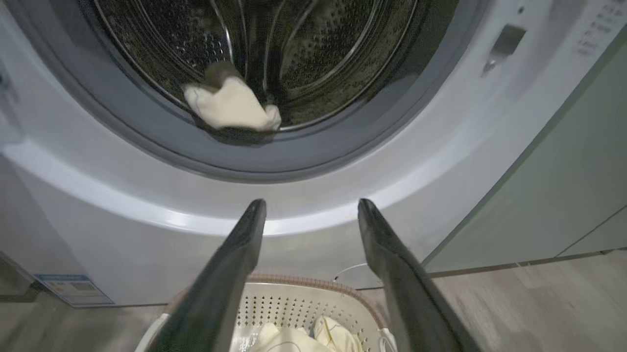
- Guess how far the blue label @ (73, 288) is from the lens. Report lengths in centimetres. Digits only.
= 35
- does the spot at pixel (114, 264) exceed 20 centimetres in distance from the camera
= Yes
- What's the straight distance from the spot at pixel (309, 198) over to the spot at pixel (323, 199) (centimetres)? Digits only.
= 2
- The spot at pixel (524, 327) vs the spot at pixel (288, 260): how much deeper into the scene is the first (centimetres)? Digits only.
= 16
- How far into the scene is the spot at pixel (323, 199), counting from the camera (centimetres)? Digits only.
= 30
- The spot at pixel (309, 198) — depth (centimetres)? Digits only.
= 30
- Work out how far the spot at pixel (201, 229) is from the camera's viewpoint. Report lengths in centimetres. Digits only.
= 29
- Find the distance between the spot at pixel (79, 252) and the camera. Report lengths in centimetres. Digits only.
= 29
